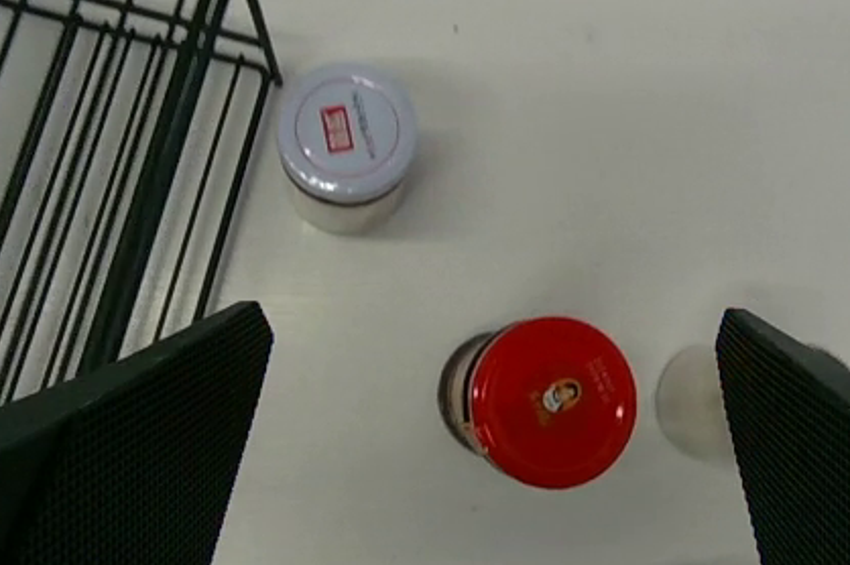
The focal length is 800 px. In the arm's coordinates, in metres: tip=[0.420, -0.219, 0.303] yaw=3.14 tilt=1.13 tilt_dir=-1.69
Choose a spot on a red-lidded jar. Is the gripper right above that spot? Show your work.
Red-lidded jar: at (548, 401)
Spot straight below the gripper: (386, 378)
Offset right in the image: about 0.053 m
Offset up in the image: about -0.012 m
Image right, in the arm's axes = (cos(yaw), sin(yaw)) = (cos(3.14), sin(3.14)) = (-1.000, 0.002)
Image up, in the arm's axes = (-sin(yaw), cos(yaw)) = (-0.002, -1.000)
Move = offset right * image right + offset up * image up = 0.053 * (-1.000, 0.002) + (-0.012) * (-0.002, -1.000) = (-0.053, 0.012) m
New position = tip + move = (0.420, -0.219) + (-0.053, 0.012) = (0.367, -0.207) m
Distance to move = sqrt((-0.053)^2 + 0.012^2) = 0.054 m
Lined up (within 0.02 m)? 0.054 >= 0.02, so no
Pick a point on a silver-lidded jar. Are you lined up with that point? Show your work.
Silver-lidded jar: at (344, 145)
Spot straight below the gripper: (386, 378)
Offset right in the image: about -0.028 m
Offset up in the image: about 0.095 m
Image right, in the arm's axes = (cos(yaw), sin(yaw)) = (cos(3.14), sin(3.14)) = (-1.000, 0.002)
Image up, in the arm's axes = (-sin(yaw), cos(yaw)) = (-0.002, -1.000)
Move = offset right * image right + offset up * image up = -0.028 * (-1.000, 0.002) + 0.095 * (-0.002, -1.000) = (0.028, -0.095) m
New position = tip + move = (0.420, -0.219) + (0.028, -0.095) = (0.448, -0.314) m
Distance to move = sqrt(0.028^2 + (-0.095)^2) = 0.099 m
Lined up (within 0.02 m)? 0.099 >= 0.02, so no
